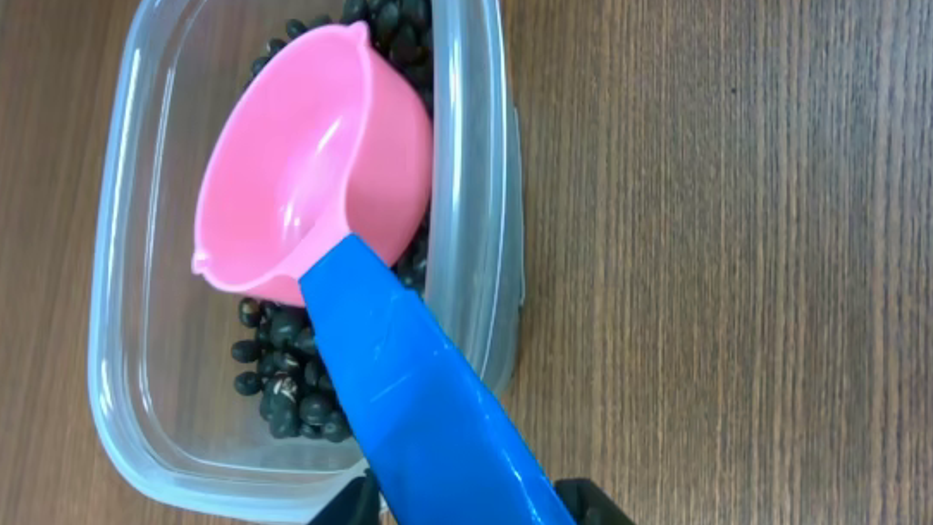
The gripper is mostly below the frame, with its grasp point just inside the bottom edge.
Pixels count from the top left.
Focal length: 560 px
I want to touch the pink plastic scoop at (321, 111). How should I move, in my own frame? 4.3 centimetres left; 5.5 centimetres up; 9.0 centimetres forward
